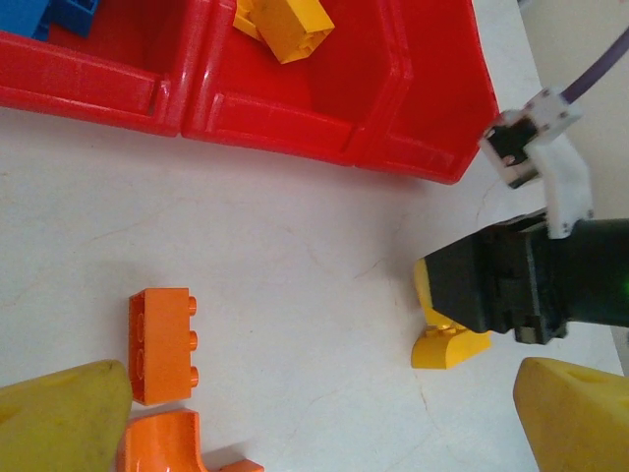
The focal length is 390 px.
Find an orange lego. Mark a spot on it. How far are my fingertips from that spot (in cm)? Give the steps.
Where the fingertips would meet: at (321, 379), depth ≈ 9.4 cm
Orange lego: at (162, 376), depth ≈ 16.1 cm
Forward = object depth - fingertip depth = 16.1 - 9.4 = 6.7 cm
Right of the fingertips ≈ -6.5 cm
Down from the fingertips ≈ 2.4 cm
Straight-line distance = sqrt(forward^2 + right^2 + down^2) = sqrt(6.7^2 + (-6.5)^2 + 2.4^2) = 9.6 cm
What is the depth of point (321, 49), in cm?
28.4
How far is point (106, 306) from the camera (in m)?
0.182
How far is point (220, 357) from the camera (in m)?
0.209
